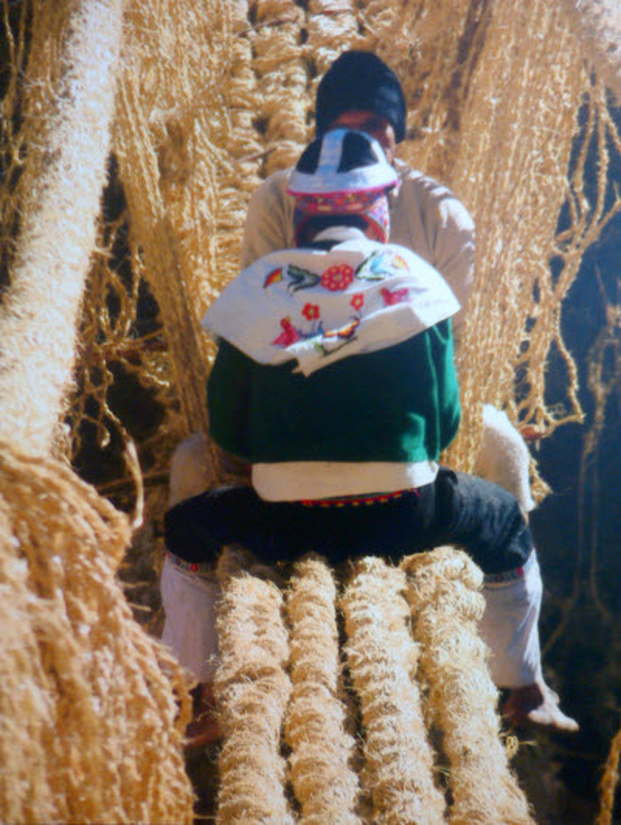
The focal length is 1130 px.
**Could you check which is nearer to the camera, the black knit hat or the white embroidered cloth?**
white embroidered cloth

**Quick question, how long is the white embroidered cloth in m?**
0.45

